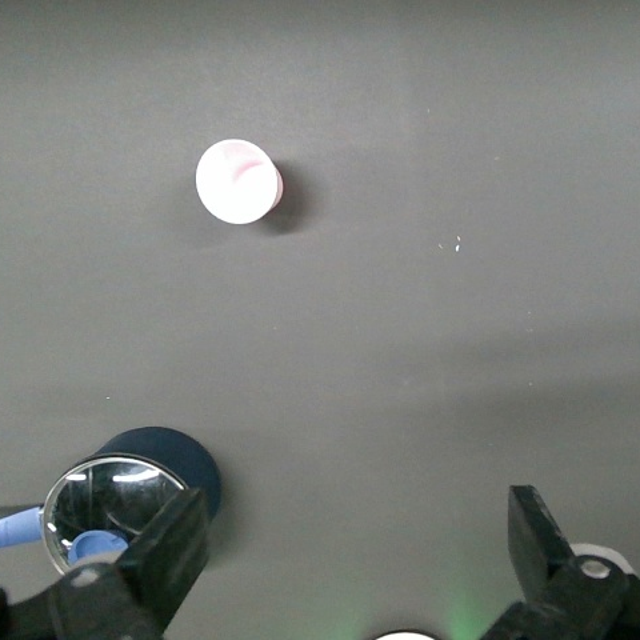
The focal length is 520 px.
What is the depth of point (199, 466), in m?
0.607
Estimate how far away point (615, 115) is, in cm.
54.8
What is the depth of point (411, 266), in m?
0.582
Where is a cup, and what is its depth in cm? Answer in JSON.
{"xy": [239, 182], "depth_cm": 50.4}
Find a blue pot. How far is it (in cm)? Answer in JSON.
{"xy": [135, 487], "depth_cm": 55.7}
